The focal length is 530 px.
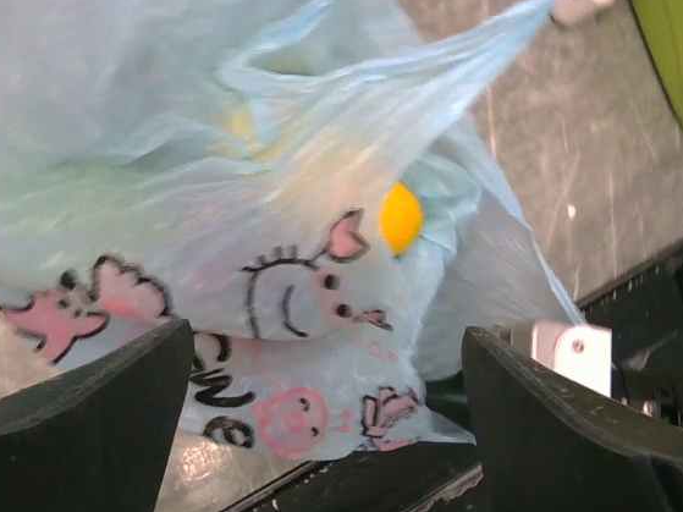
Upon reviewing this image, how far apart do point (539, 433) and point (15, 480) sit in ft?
0.27

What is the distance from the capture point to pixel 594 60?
0.47 metres

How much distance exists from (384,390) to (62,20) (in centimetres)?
20.4

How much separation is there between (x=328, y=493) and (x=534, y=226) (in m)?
0.27

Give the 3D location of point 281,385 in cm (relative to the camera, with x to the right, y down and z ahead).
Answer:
(-2.7, 6.0, 24.1)

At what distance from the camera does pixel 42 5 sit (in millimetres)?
199

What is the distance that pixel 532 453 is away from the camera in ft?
0.31

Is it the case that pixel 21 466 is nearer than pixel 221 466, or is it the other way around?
pixel 21 466

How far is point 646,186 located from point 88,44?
477 millimetres

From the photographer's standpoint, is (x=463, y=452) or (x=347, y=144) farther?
(x=463, y=452)

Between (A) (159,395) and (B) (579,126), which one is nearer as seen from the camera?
(A) (159,395)

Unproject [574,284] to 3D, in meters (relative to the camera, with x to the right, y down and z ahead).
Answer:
(0.202, 0.025, 0.451)

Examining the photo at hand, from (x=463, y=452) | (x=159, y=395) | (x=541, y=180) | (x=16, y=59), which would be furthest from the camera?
(x=541, y=180)

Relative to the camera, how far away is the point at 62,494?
0.275 feet

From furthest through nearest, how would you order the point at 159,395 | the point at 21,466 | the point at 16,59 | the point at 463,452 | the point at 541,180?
the point at 541,180 → the point at 463,452 → the point at 16,59 → the point at 159,395 → the point at 21,466

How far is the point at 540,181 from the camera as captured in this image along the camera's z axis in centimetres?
44.5

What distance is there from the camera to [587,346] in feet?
0.74

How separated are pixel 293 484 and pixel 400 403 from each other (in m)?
0.14

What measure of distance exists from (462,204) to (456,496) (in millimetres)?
232

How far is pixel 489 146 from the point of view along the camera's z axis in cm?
42.9

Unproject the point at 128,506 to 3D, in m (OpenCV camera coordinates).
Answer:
(-0.045, 0.053, 0.109)

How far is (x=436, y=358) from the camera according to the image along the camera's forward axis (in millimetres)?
336

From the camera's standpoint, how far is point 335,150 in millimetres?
203
